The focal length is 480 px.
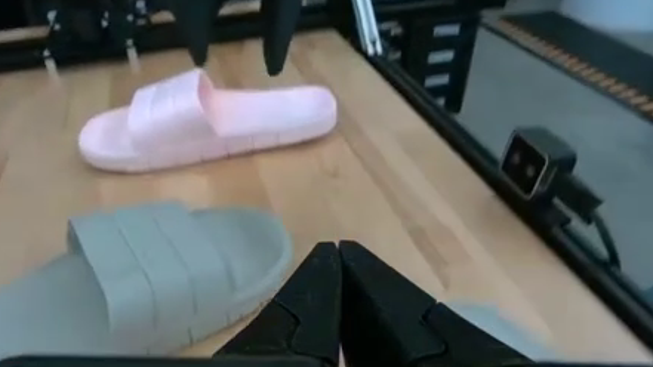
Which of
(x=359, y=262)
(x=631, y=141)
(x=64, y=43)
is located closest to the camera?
(x=359, y=262)

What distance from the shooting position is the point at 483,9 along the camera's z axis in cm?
81.8

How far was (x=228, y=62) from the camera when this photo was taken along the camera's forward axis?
66.1 cm

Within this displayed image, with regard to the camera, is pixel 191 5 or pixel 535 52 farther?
pixel 535 52

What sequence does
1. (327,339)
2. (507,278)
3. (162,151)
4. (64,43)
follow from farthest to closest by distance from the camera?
(64,43) > (162,151) > (507,278) > (327,339)

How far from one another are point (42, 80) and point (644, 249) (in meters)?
1.645

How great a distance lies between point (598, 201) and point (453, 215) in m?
0.103

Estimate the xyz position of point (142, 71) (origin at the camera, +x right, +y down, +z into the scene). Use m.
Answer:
(-0.252, -0.153, 0.637)

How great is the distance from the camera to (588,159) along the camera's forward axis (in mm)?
1924

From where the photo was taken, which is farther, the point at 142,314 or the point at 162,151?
the point at 162,151

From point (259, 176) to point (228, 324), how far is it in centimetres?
16.8

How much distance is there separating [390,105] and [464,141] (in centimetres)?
10.8

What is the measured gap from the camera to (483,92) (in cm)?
239.5

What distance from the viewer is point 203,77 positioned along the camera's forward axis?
1.570 ft

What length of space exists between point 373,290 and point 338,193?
1.145 ft

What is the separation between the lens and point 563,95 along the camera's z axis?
92.77 inches

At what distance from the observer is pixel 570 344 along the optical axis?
1.014 ft

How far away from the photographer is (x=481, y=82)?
2.492 metres

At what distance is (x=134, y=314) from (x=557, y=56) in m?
2.938

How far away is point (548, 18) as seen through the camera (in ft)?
10.686

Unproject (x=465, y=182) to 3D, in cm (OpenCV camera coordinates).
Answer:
(12.4, -0.1, 44.3)

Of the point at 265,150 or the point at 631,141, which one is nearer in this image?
the point at 265,150

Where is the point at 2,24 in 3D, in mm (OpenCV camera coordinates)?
(-646, -318, 898)
